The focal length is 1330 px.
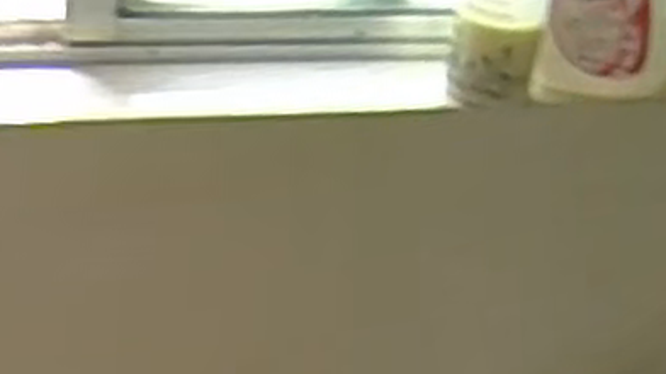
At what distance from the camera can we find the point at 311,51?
138.1cm

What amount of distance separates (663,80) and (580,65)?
11.3cm

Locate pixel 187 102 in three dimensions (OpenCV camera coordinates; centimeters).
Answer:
(-14.8, -8.6, 136.8)

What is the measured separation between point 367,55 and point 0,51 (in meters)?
0.378

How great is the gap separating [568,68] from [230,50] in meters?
0.349

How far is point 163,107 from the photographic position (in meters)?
1.361

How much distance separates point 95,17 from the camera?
128.5 cm

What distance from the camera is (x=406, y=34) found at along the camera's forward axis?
1.375 meters

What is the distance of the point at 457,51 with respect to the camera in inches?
51.03

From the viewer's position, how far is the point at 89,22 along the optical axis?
128.6 cm

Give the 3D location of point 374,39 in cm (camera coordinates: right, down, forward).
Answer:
(4.3, -15.2, 137.5)

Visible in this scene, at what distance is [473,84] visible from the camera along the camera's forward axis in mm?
1305

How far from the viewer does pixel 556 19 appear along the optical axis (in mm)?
1343

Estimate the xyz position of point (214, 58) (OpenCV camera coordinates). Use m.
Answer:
(-0.121, -0.132, 1.379)

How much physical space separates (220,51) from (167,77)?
0.060 meters

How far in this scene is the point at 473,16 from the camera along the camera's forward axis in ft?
4.167
